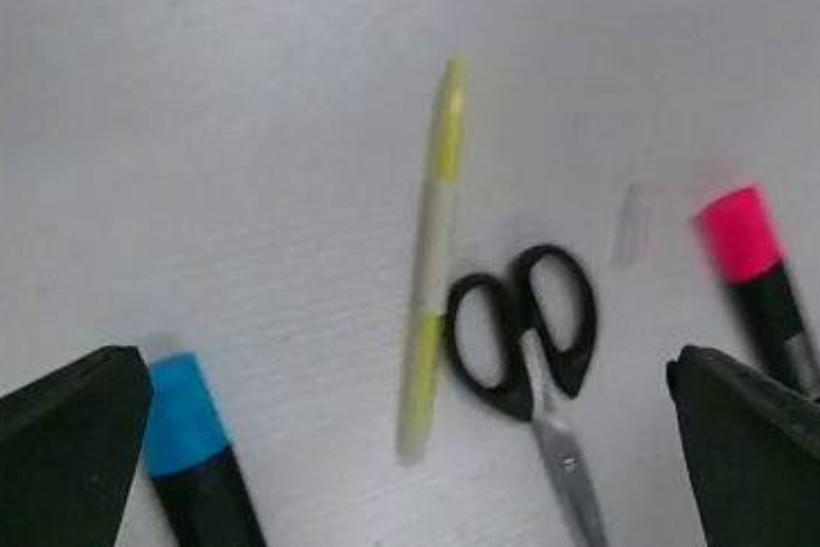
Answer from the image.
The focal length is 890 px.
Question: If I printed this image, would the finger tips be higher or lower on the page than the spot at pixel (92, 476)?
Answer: higher

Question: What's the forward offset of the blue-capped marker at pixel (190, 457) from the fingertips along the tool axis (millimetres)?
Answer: 46 millimetres

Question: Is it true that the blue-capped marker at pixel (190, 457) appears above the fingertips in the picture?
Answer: no

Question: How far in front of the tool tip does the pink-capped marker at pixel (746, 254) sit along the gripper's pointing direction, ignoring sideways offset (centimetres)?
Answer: 15.1 centimetres

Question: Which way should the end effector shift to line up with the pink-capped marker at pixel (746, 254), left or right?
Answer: right

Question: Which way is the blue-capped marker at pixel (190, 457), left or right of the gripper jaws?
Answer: left

